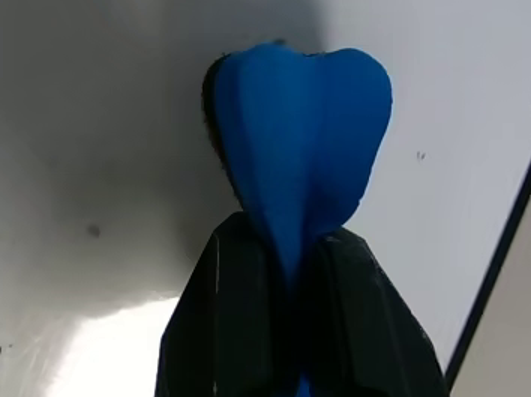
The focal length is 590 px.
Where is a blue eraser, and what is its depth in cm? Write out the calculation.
Position in the image: (300, 128)
Endpoints: (301, 54), (301, 265)
Size in the image = 265 - 54 = 211 px
Physical size ≈ 3.9 cm
Distance from the camera = focal length × physical size / size in the image = 590 × 3.9 / 211 = 10.9 cm
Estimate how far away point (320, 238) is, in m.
0.108
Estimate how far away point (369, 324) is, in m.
0.085
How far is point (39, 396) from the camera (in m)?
0.141
